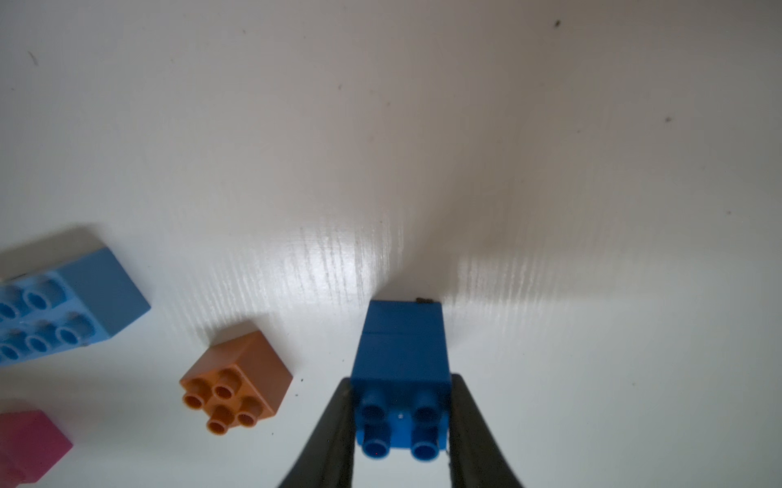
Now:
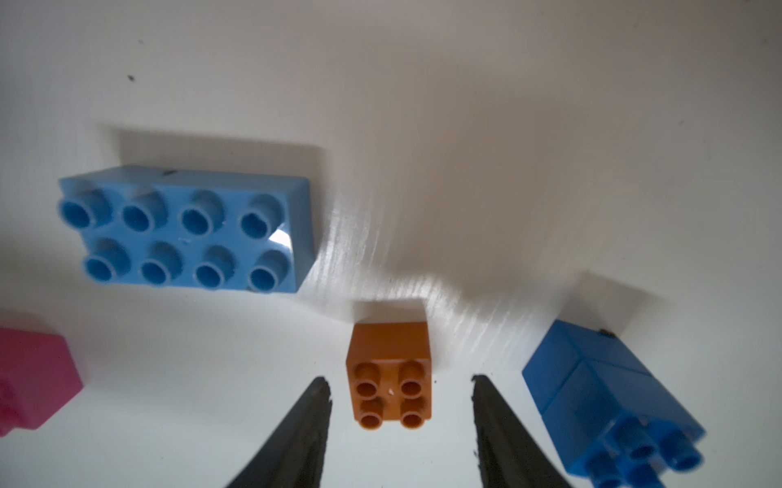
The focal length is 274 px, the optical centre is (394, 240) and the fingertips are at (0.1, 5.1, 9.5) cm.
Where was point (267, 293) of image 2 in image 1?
[84, 345]
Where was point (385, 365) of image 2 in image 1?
[209, 377]
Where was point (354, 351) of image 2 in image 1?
[191, 371]
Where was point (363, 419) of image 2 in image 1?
[211, 426]
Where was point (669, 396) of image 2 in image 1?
[432, 353]
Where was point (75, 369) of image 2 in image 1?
[61, 433]
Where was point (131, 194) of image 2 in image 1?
out of view
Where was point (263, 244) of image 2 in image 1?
[63, 310]
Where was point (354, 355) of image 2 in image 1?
[189, 374]
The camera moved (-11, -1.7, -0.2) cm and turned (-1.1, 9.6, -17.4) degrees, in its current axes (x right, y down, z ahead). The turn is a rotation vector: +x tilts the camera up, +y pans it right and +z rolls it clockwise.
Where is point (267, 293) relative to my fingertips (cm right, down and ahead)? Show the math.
In image 1: (84, 345)
Lens distortion: small
Without the rotation = (84, 345) rotated by (1.1, -9.6, 17.4) degrees = (-68, 235)
Shift in x = -68 - 267 = -335 px
Pixels from centre = -68 - 394 = -462 px
Depth = (focal length · move right - pixels from centre · move ahead) / shift = (274 · (-11) - (-462) · (-0.2)) / (-335) = (-3014 - 92.4) / (-335) = -3106.4 / (-335) = 9.3 cm
Right of the camera = (x - centre x) · depth / focal length = (267 - 394) · 9.3 / 274 = -4.3 cm
Down from the camera = (y - centre y) · depth / focal length = (293 - 240) · 9.3 / 274 = 1.8 cm
Offset = (right, down, depth) - fingertips = (-4.3, 1.8, 9.3) - (0.1, 5.1, 9.5) = (-4.4, -3.3, -0.2) cm
Would closing now pinch that exact spot? no
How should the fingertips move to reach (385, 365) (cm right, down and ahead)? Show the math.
In image 1: (209, 377)
Lens distortion: small
Without the rotation = (209, 377) rotated by (1.1, -9.6, 17.4) degrees = (96, 313)
Shift in x = 96 - 385 = -289 px
Pixels from centre = 96 - 394 = -298 px
Depth = (focal length · move right - pixels from centre · move ahead) / shift = (274 · (-11) - (-298) · (-0.2)) / (-289) = (-3014 - 59.6) / (-289) = -3073.6 / (-289) = 10.6 cm
Right of the camera ≈ -0.4 cm
Down from the camera ≈ 4.5 cm
Offset = (right, down, depth) - fingertips = (-0.4, 4.5, 10.6) - (0.1, 5.1, 9.5) = (-0.5, -0.6, 1.1) cm
Would closing now pinch that exact spot? maybe
